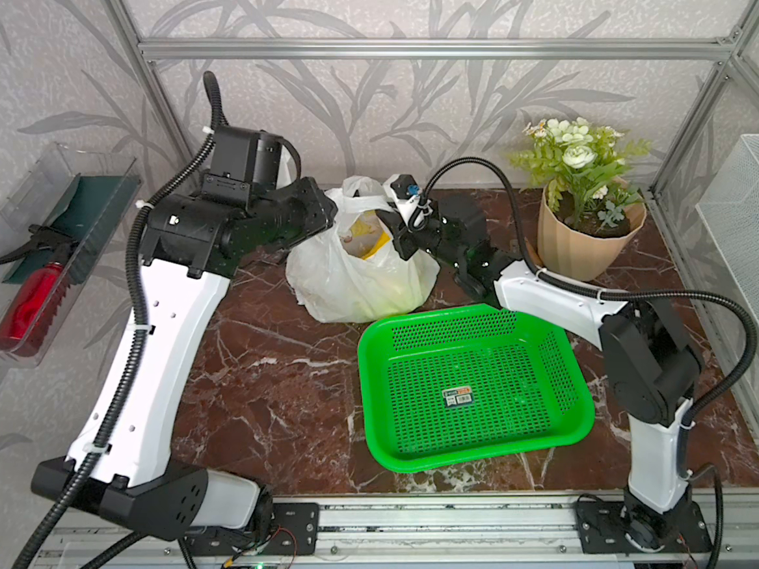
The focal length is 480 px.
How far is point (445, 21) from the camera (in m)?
0.94
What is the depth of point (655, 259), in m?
1.09
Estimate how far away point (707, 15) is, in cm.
92.9
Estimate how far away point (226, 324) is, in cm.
98.5
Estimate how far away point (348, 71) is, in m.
1.02
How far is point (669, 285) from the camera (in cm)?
105.5
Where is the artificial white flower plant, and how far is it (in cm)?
(579, 164), 85.7 cm
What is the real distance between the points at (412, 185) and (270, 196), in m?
0.25
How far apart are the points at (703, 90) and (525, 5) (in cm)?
45.5
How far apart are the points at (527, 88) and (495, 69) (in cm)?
9.0
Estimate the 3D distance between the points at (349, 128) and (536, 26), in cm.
46.7
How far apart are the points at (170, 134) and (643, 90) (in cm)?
107.1
